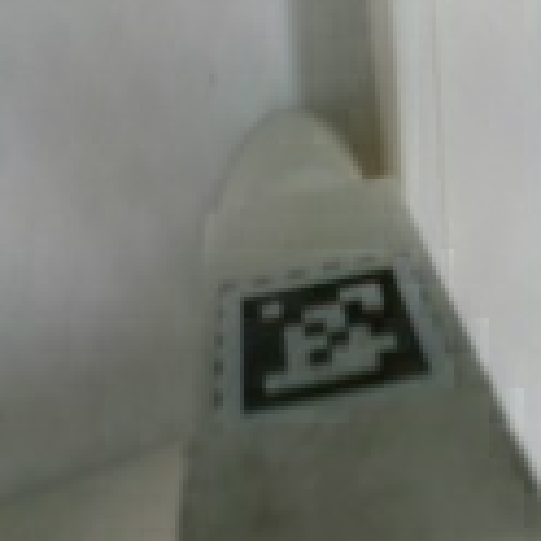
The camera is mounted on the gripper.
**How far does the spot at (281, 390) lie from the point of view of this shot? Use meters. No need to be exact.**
0.08

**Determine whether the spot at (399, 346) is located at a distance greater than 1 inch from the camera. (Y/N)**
Y

